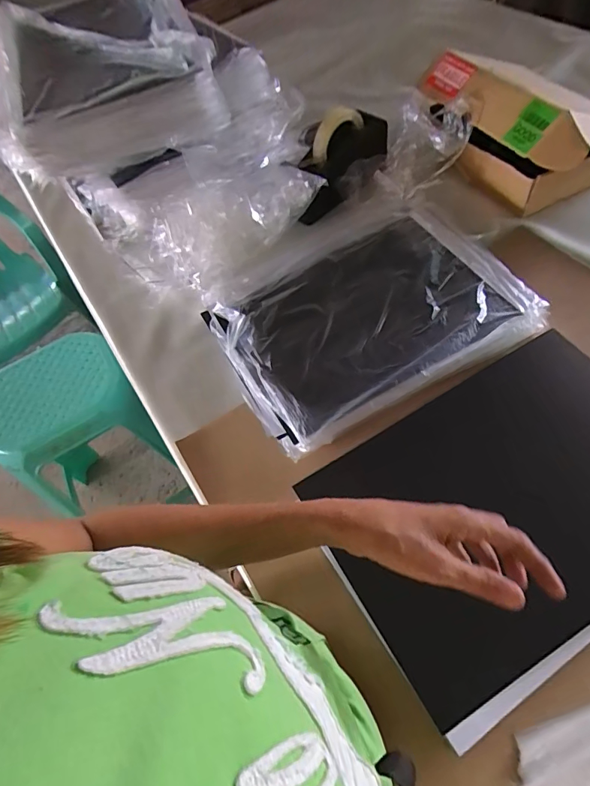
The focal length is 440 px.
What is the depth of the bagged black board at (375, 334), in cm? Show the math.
Edge pixels: (244, 400), (505, 266)
Actual span ≈ 39.6 cm
Span in pixels = sqrt((505 - 244)^2 + (400 - 266)^2) = 293 px
Depth = focal length * actual span / span in pixels = 440 * 39.6 / 293 = 59.5 cm
